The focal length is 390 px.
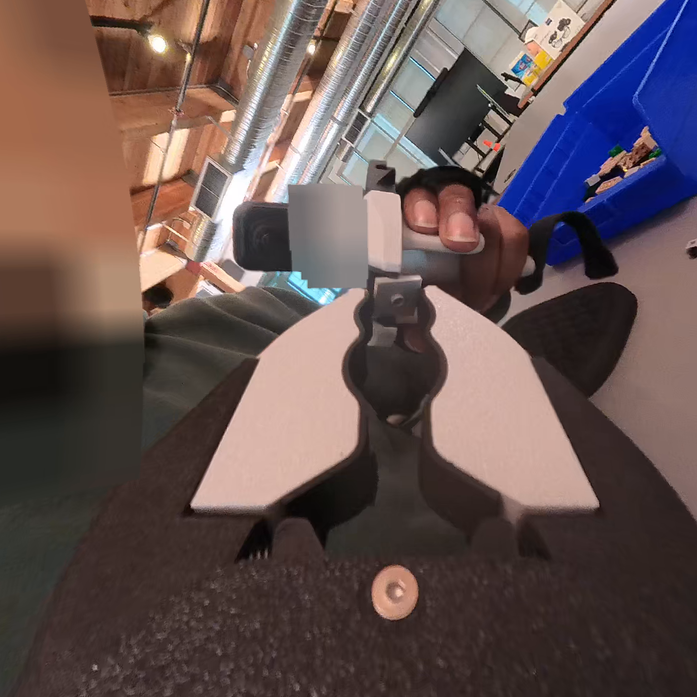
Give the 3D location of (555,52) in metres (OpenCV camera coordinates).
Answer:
(1.338, -1.916, 2.230)

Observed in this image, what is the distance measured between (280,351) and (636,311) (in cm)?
29.3

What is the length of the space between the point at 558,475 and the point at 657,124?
1.153 ft

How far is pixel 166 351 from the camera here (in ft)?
1.224

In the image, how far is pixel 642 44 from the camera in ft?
1.378

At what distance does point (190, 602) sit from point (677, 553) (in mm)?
67

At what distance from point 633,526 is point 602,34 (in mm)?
1570

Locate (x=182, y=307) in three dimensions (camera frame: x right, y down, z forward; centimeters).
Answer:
(-16.7, -4.5, 42.6)

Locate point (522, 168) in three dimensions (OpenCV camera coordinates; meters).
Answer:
(0.238, -0.247, 0.489)

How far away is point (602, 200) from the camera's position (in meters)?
0.327

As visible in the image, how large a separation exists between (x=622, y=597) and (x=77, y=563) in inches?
3.00

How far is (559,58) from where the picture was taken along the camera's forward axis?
212.9cm

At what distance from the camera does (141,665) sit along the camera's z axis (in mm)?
50

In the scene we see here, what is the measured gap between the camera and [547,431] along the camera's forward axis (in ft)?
0.240

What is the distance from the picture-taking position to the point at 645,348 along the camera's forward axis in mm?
245

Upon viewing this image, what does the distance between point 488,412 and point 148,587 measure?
0.062 metres

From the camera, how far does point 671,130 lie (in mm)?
273

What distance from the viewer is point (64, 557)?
0.764 ft
